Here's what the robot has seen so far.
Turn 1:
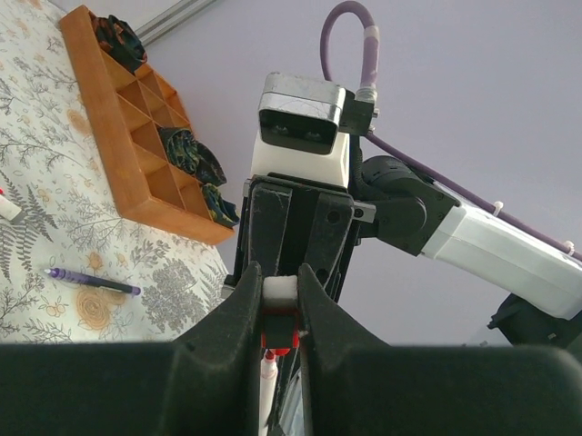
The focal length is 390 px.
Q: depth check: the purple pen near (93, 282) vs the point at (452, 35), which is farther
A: The point at (452, 35).
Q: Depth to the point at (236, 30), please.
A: 80 centimetres.
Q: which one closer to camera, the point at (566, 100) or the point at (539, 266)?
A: The point at (539, 266).
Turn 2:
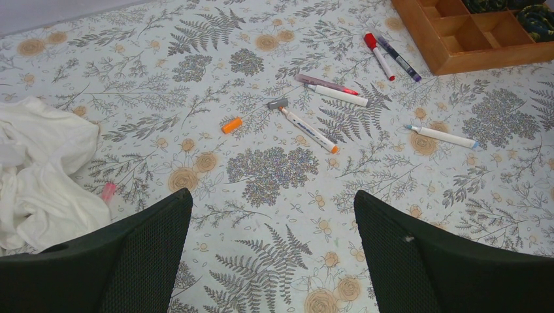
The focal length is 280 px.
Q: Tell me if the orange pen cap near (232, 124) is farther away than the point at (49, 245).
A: Yes.
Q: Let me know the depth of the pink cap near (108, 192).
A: 37 centimetres.
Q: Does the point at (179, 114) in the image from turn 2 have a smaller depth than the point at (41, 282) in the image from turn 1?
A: No.
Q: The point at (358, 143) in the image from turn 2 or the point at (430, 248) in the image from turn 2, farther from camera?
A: The point at (358, 143) in the image from turn 2.
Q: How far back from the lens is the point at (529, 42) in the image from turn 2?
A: 49 centimetres.
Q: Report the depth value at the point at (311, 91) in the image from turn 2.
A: 46 centimetres.
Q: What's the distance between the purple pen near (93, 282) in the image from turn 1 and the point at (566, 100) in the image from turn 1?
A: 83 centimetres.
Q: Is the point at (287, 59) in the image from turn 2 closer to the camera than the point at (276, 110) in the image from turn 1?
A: No.
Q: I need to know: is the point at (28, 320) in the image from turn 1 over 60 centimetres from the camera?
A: No.
